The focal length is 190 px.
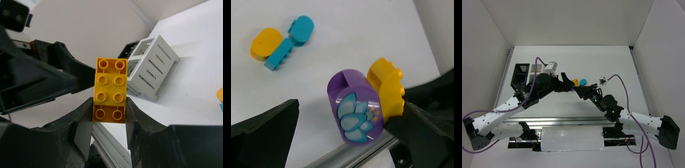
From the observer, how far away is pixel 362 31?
1.741 ft

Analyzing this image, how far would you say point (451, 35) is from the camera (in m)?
0.656

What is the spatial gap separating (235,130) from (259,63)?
0.319 metres

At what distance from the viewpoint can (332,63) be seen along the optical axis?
18.25 inches

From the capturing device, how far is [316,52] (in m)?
0.448

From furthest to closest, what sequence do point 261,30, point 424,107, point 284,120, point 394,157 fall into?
1. point 394,157
2. point 261,30
3. point 424,107
4. point 284,120

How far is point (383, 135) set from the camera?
0.506m

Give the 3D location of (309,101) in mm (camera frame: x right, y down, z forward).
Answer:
(-69, 37, 418)

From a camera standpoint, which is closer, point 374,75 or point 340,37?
point 374,75

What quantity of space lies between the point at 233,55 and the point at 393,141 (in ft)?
1.378

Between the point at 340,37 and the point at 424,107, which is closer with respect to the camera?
the point at 424,107

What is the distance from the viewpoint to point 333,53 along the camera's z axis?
1.543ft

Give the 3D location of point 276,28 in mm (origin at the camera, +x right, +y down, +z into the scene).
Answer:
(-138, -116, 413)

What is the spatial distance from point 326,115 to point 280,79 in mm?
123

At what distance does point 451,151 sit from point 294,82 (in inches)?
14.54

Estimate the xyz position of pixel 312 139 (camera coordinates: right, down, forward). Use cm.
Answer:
(-6.2, 11.5, 40.5)

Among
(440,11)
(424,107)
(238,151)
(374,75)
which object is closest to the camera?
(238,151)

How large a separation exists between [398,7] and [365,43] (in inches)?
8.40

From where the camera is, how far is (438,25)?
684 millimetres

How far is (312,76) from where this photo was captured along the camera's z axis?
0.432m

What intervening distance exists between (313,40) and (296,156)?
254 millimetres

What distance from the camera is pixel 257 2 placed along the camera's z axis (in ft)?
1.326
